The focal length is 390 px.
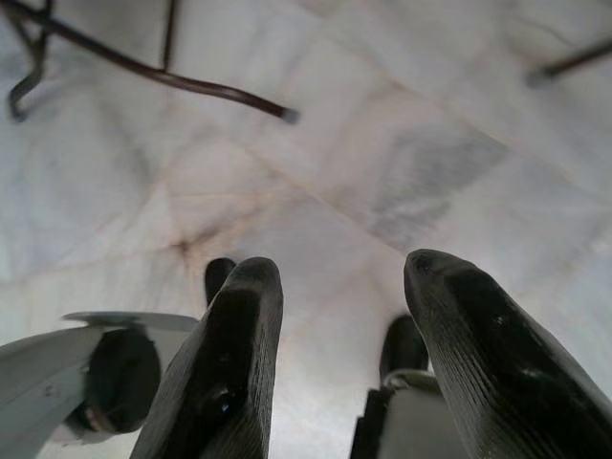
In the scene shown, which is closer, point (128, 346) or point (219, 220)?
point (128, 346)

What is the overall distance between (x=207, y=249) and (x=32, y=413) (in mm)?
466

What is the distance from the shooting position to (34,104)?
35.08 inches

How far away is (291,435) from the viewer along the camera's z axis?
0.638 metres

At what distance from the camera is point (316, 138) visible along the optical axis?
2.312 ft

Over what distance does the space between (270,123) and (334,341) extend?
0.413 metres

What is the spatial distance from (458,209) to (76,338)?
56.1 cm

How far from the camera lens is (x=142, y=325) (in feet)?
1.178

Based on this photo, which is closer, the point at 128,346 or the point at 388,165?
the point at 128,346

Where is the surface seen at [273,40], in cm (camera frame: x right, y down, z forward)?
(-7.1, -38.5, 79.0)

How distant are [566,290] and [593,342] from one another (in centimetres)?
8.2

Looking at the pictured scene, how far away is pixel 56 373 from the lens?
0.889 feet

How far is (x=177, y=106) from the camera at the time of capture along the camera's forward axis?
0.805m

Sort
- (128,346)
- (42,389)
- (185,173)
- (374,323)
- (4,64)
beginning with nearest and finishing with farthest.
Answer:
(42,389)
(128,346)
(374,323)
(185,173)
(4,64)

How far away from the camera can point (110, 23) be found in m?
0.880

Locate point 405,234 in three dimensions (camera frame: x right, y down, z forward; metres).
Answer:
(0.166, 0.012, 0.650)

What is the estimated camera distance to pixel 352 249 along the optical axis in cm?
66.2

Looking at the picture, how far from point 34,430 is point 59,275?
64.2 cm

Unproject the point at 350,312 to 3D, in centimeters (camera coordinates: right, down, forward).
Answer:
(7.2, 14.2, 64.7)

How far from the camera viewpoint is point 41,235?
83.5 cm

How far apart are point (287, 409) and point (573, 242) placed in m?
0.532

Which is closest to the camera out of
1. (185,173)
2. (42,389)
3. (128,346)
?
(42,389)

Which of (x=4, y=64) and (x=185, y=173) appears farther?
(x=4, y=64)
